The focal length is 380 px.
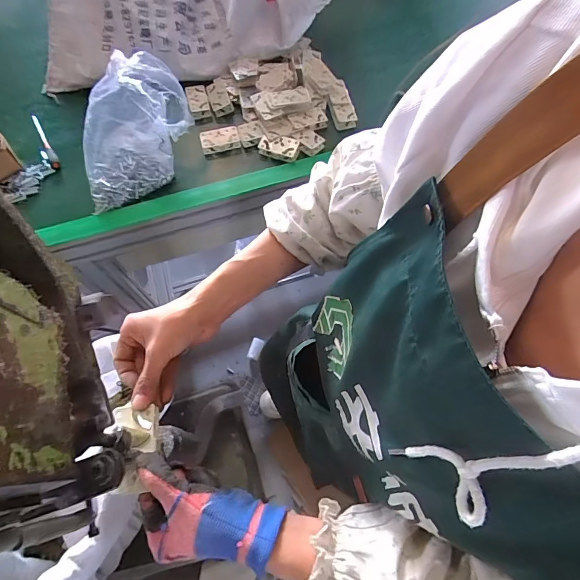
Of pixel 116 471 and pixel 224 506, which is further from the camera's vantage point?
pixel 224 506

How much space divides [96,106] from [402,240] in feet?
2.017

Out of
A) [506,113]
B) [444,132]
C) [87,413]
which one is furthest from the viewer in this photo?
[87,413]

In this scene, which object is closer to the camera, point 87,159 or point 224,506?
point 224,506

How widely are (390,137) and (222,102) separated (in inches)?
25.71

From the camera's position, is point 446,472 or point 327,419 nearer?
point 446,472

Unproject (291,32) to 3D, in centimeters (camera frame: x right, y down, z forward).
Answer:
(0.3, -57.8, 85.5)

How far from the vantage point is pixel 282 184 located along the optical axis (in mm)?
756

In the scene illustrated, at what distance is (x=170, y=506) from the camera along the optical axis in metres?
0.330

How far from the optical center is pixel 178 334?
0.381 meters

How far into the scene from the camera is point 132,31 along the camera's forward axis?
803 millimetres

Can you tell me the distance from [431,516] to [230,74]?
88.6 centimetres

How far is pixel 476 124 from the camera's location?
0.211m

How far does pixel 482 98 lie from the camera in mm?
204

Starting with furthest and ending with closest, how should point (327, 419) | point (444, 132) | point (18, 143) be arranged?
point (18, 143) > point (327, 419) > point (444, 132)

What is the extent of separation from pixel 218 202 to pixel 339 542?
23.50 inches

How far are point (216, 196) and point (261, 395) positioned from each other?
0.782 meters

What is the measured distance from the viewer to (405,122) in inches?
10.82

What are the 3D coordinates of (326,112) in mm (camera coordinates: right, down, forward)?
(77, -374, 801)

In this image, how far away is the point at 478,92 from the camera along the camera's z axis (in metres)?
0.205

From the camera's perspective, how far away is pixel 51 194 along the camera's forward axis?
0.761m

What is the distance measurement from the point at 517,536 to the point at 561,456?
79mm

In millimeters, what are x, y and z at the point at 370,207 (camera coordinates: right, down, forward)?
(76, -79, 361)
